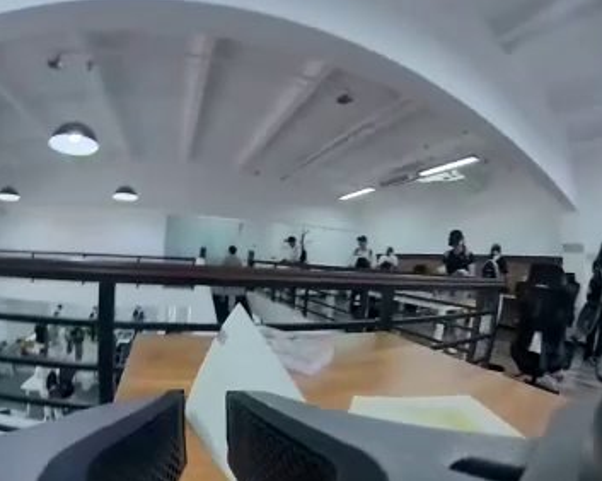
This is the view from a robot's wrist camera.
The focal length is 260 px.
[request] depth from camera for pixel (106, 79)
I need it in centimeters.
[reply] The depth is 279.6 centimeters.
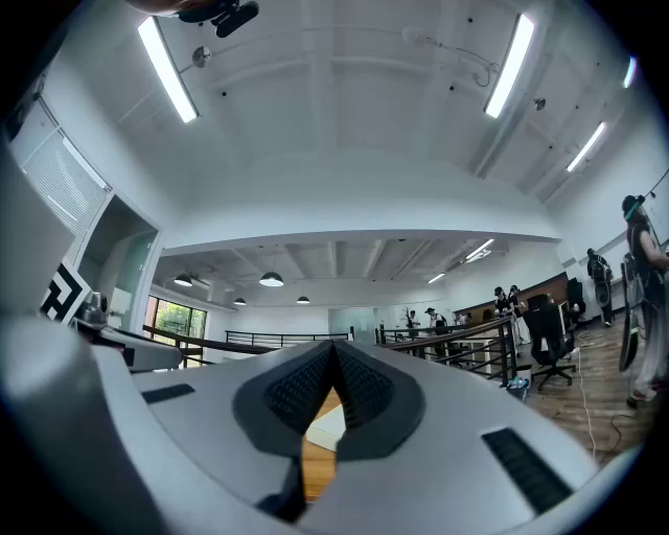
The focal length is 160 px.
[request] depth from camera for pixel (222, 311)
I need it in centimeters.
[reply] The depth is 655.5 centimeters.
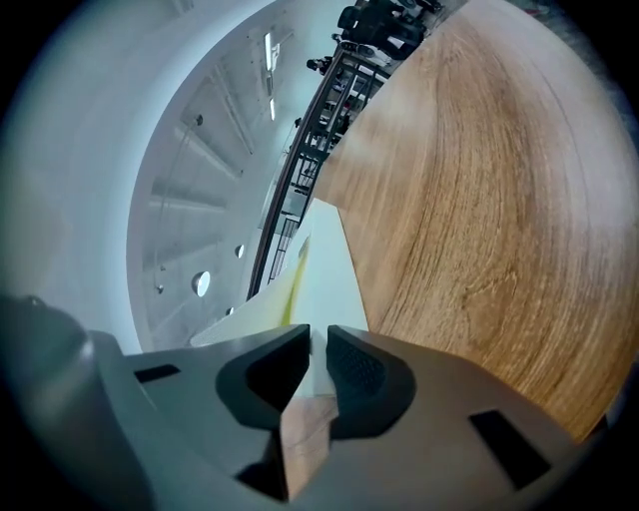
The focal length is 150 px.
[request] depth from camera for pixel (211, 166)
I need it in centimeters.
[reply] The depth is 362.1 centimeters.
